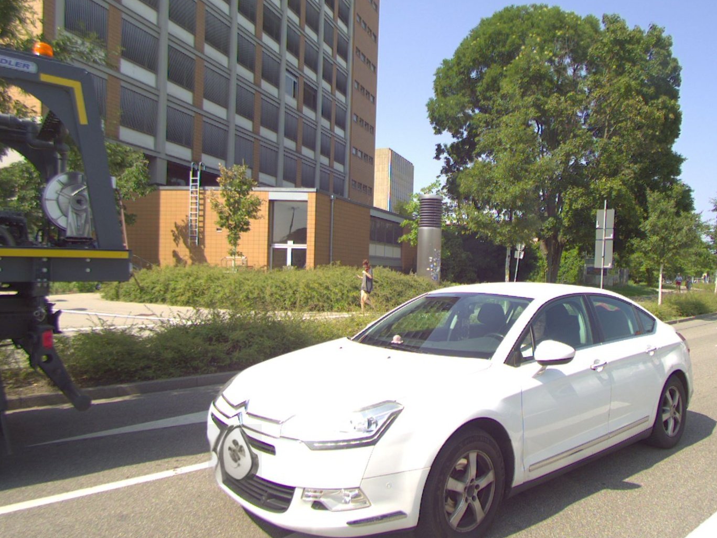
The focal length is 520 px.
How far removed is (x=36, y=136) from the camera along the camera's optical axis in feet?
17.8

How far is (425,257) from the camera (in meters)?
20.1

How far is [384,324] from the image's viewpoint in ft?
14.9

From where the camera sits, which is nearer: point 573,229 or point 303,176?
point 573,229

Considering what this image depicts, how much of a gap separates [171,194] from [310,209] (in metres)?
7.80

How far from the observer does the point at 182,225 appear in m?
27.4

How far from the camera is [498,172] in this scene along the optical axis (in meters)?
13.6

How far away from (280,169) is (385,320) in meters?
41.5

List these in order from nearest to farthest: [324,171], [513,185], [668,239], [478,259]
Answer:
[513,185]
[668,239]
[478,259]
[324,171]

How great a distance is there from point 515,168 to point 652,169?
80.4 feet

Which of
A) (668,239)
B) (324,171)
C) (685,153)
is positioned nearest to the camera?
(668,239)

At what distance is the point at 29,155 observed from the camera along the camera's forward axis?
5.82 meters

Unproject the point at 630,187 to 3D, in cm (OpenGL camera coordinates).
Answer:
(1600, 461, -3006)

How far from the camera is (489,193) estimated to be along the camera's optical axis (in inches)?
509

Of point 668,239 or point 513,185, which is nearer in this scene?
point 513,185

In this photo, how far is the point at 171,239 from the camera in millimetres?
27623

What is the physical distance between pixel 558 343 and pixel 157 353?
5.73 metres

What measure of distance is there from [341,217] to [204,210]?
275 inches

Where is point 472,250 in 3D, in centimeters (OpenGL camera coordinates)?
(988, 150, -4471)

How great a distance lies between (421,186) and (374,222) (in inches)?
291

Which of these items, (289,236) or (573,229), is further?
(573,229)

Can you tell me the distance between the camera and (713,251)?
29.0m

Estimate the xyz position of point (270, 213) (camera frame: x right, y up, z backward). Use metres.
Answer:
(-4.38, 2.66, -26.33)
